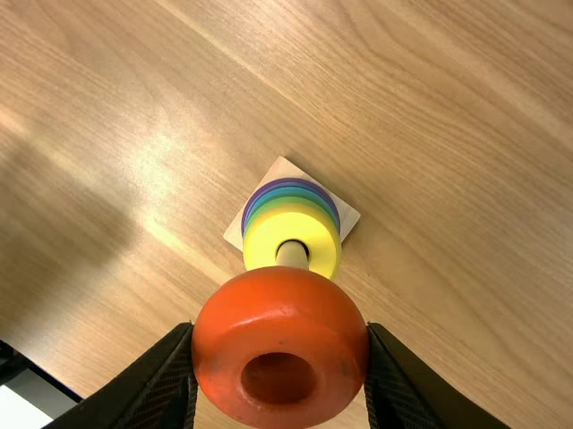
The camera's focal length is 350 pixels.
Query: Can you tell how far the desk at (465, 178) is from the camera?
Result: 0.297 m.
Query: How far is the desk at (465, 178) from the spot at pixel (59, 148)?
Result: 0.357 m.
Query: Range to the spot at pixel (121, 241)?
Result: 0.315 m.
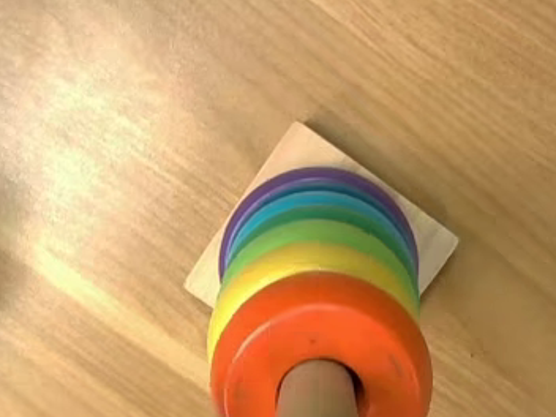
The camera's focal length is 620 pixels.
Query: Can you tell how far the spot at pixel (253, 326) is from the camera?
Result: 0.119 m.
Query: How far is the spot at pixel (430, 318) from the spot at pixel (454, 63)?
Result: 0.110 m.
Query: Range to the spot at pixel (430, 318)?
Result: 0.270 m.
